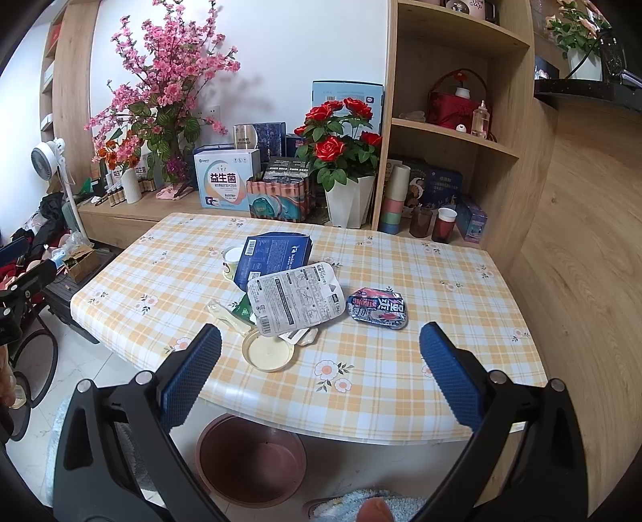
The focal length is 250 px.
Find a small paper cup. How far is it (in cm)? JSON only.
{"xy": [233, 261], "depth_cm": 53.3}
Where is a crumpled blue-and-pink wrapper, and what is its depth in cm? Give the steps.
Location: (377, 308)
Edges: (347, 306), (407, 310)
Apparent size = √((407 − 347)² + (310 − 306)²) = 60 px
Physical size ≈ 12.0 cm
Distance = focal length × physical size ÷ apparent size = 250 × 12.0 ÷ 60 = 50.0 cm
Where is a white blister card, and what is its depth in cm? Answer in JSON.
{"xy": [296, 302], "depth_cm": 43.1}
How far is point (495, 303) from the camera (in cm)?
51.0
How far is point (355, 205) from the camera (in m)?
0.77
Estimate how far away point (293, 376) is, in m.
0.37
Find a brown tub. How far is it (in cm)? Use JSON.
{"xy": [251, 462], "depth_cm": 54.6}
